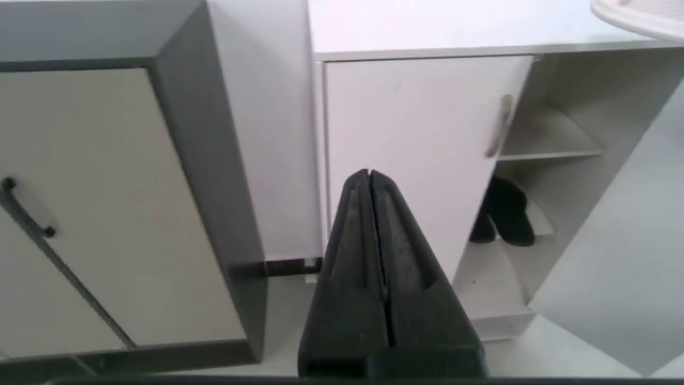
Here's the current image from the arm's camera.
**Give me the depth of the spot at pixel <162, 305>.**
Approx. 27.3 in.

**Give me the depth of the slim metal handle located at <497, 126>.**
Approx. 19.5 in.

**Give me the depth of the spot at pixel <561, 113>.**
Approx. 28.1 in.

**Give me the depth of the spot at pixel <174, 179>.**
Approx. 19.4 in.

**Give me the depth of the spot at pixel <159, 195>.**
Approx. 20.0 in.

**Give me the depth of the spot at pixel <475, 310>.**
Approx. 34.0 in.

